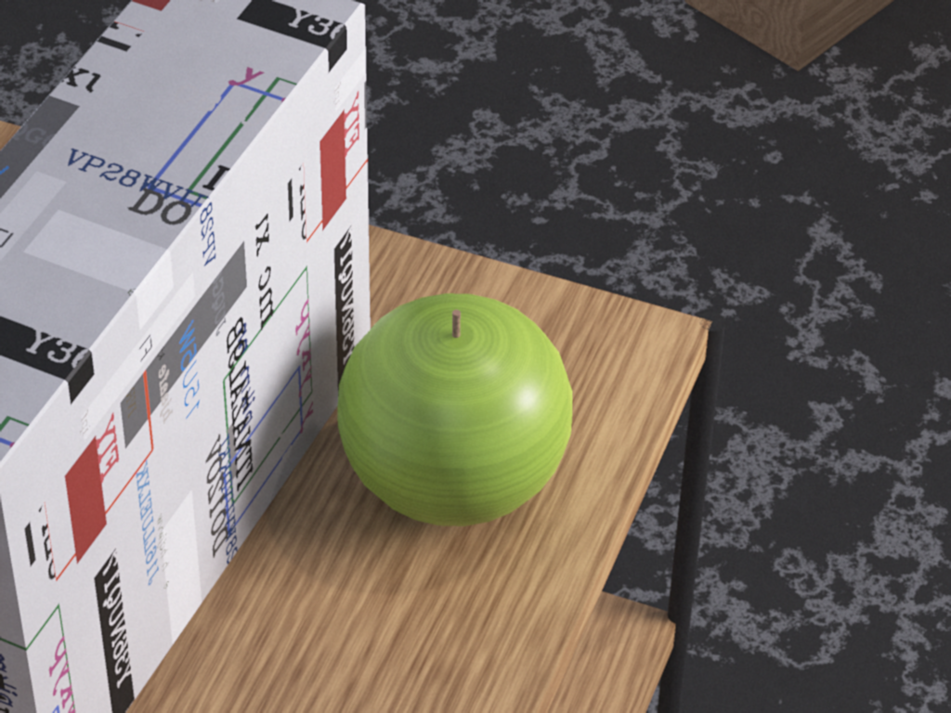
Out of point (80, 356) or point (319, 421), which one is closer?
point (80, 356)

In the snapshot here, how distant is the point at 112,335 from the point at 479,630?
0.609 ft

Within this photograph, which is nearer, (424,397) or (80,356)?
(80,356)

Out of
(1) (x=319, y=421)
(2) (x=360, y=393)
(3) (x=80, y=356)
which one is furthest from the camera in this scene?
(1) (x=319, y=421)

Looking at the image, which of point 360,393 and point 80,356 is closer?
point 80,356

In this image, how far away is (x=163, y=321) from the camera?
2.597 ft

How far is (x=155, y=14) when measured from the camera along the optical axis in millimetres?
846

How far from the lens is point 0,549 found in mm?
749

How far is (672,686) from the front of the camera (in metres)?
1.131

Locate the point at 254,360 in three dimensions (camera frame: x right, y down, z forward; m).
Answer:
(-0.068, 0.001, 0.867)

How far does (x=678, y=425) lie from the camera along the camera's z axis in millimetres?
2373

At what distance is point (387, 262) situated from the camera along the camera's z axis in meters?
0.999

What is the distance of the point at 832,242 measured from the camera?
2523 mm

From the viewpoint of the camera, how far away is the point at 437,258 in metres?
1.001

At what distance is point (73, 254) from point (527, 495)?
18.7cm

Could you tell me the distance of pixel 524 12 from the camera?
2730mm

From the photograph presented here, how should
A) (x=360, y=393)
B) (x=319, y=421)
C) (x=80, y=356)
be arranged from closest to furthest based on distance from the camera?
1. (x=80, y=356)
2. (x=360, y=393)
3. (x=319, y=421)

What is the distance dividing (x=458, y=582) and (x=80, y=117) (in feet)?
0.650

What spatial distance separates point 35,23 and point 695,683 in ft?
3.185

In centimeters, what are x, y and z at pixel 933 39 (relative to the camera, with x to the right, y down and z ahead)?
(43.9, -30.4, 271.3)

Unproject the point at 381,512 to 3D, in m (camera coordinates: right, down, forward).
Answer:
(-0.031, 0.051, 0.922)

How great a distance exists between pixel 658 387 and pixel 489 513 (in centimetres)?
9.8

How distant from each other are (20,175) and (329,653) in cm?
18.6
